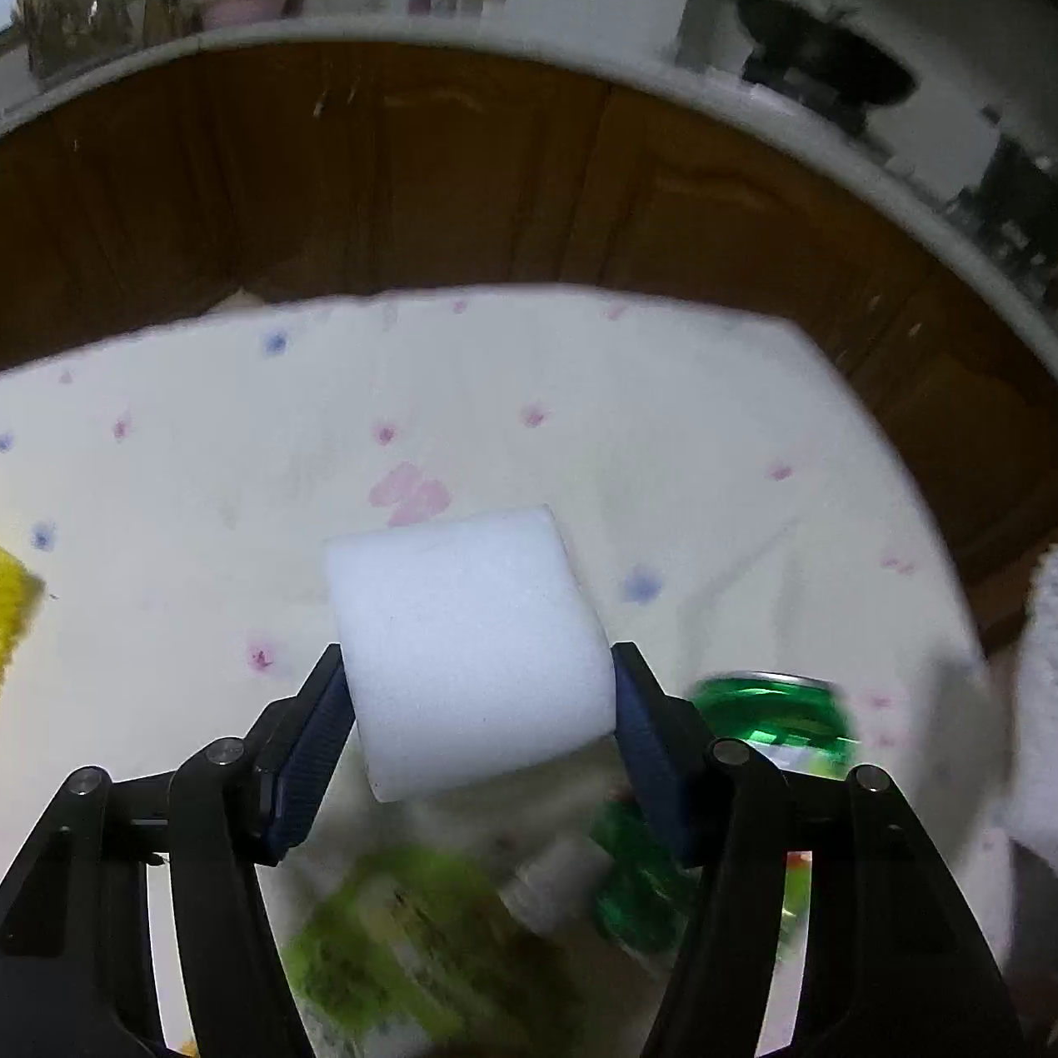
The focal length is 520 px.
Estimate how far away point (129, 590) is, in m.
0.152
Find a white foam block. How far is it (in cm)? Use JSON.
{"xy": [461, 634], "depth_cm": 10.7}
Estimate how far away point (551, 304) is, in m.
0.251
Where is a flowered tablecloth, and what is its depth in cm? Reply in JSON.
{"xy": [586, 441], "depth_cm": 20.6}
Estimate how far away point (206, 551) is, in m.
0.163
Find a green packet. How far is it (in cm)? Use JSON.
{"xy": [402, 950], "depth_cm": 10.7}
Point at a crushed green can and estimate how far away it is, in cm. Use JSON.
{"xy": [776, 716], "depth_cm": 11.5}
